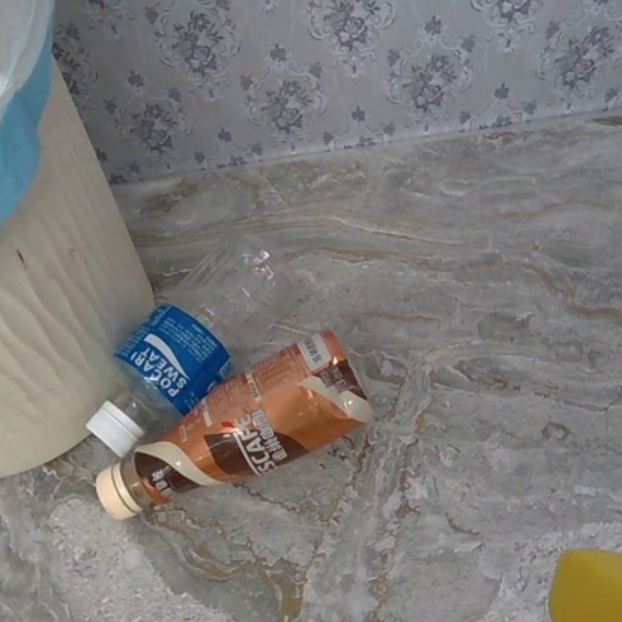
How deep is the blue label @ (173, 352) relative to the fingertips, in the gripper's pointing direction? -> 0.242 metres
Distance, please: fingertips to the blue-labelled bottle @ (250, 271). -> 0.318 metres
Gripper needs to go left or right to reach the blue label @ (173, 352)? -> left
